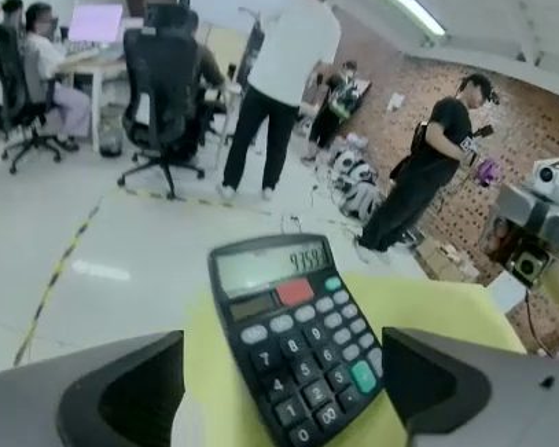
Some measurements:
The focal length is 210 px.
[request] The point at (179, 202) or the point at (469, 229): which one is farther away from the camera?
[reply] The point at (469, 229).
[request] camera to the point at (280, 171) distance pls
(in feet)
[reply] 6 feet.
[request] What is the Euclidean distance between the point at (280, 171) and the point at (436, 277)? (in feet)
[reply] 6 feet.
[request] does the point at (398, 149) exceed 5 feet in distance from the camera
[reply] Yes.
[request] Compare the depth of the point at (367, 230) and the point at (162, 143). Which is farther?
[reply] The point at (367, 230).
